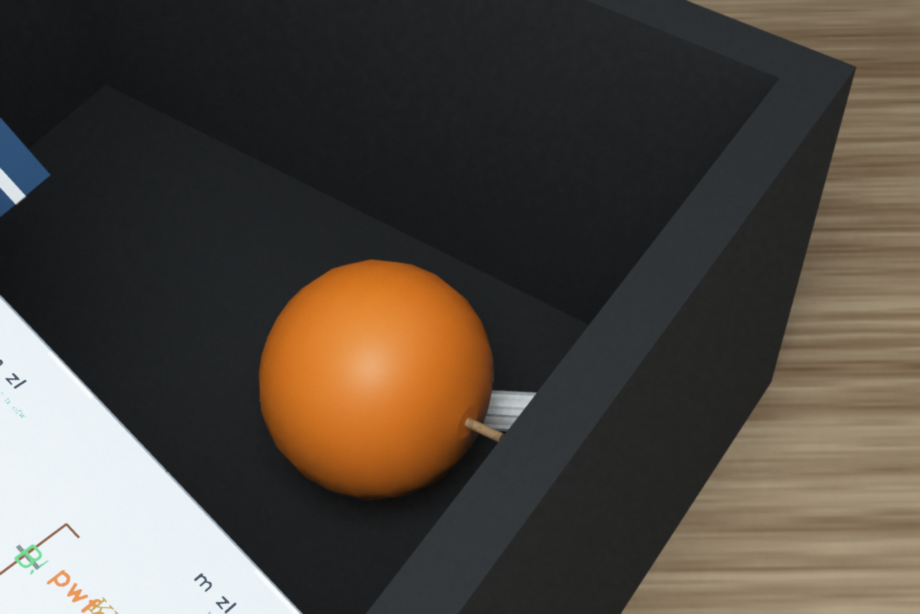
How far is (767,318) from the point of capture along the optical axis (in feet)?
1.180

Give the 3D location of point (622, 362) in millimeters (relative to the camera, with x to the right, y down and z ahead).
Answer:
(31, 10, 265)

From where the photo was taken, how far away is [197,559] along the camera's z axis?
22.5 centimetres

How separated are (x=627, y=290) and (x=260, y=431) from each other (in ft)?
0.508

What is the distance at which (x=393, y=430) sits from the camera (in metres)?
0.336

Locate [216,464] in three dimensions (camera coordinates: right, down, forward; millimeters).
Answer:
(-67, 43, 391)

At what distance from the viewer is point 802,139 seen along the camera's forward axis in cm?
30.2

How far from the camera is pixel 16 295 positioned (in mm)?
430

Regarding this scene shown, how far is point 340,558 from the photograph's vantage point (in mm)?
372

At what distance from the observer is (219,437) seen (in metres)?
0.396

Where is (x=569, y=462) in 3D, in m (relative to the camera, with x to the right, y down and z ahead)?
(0.020, 0.028, 0.252)

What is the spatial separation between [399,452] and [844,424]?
13.8 centimetres

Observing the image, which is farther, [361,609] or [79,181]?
[79,181]

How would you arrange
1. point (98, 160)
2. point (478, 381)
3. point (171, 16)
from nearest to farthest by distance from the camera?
1. point (478, 381)
2. point (171, 16)
3. point (98, 160)

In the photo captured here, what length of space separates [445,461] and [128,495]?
5.29 inches

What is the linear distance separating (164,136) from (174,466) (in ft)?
0.432

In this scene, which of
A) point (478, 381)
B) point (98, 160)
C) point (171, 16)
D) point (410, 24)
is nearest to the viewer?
point (478, 381)

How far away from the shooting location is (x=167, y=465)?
39.1cm

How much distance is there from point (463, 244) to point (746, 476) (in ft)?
0.358

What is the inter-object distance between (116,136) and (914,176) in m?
0.264

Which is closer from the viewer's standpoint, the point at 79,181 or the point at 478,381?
the point at 478,381

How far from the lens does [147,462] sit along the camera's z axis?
231 millimetres

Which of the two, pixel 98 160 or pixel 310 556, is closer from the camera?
pixel 310 556
